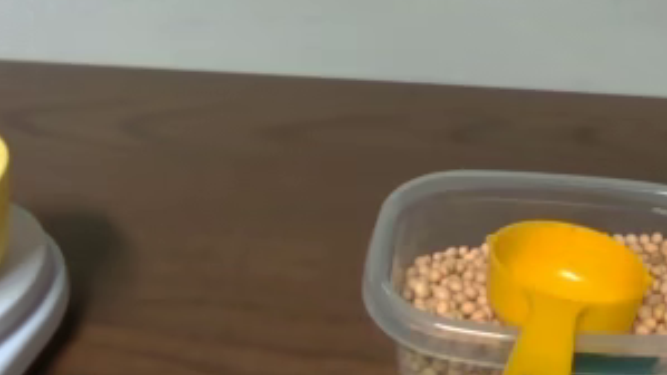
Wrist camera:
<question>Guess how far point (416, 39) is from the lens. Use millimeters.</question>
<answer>Estimated at 591 mm.</answer>
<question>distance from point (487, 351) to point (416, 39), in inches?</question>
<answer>~15.4 in</answer>
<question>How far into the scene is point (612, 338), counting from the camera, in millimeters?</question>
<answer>About 239 mm from the camera.</answer>
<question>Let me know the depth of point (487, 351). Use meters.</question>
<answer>0.242 m from the camera.</answer>
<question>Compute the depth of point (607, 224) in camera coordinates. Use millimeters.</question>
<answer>Maybe 325 mm.</answer>
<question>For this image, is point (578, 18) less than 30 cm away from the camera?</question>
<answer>Nope.</answer>
